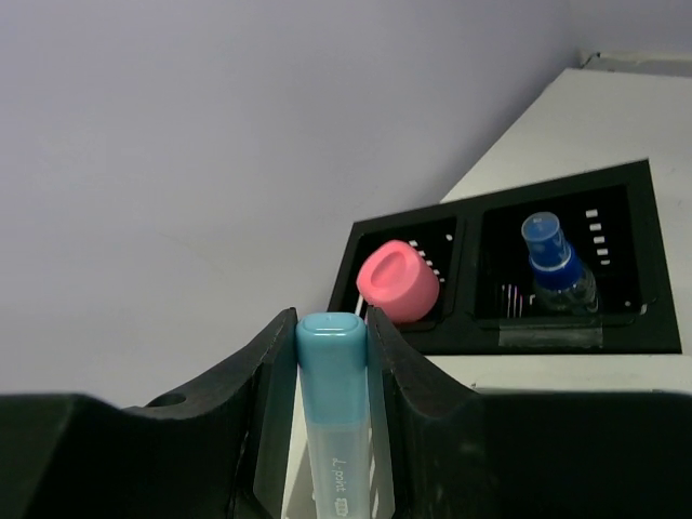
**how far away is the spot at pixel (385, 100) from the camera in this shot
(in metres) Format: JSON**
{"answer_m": 0.419}

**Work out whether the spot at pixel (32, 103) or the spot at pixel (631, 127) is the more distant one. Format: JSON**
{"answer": "spot at pixel (631, 127)"}

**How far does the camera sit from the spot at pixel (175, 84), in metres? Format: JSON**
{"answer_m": 0.330}

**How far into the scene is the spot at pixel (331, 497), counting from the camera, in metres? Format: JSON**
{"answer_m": 0.178}

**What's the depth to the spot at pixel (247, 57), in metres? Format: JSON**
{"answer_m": 0.345}

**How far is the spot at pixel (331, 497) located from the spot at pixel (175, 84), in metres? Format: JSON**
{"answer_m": 0.309}

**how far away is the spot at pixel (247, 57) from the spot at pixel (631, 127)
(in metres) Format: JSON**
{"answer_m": 0.355}

